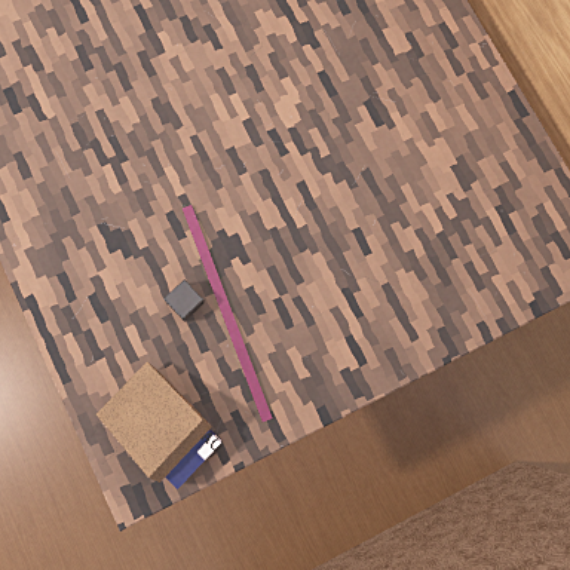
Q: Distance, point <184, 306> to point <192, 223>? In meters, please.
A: Roughly 0.107 meters.
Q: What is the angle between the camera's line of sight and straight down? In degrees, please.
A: Roughly 11°.
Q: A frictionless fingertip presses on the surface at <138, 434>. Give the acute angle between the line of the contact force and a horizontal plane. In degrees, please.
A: Roughly 64°.
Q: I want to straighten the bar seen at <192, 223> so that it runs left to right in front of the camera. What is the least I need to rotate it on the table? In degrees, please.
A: Roughly 69°.
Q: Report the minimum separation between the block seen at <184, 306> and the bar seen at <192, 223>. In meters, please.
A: Roughly 0.014 meters.
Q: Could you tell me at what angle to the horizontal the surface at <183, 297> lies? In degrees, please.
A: Roughly 0°.
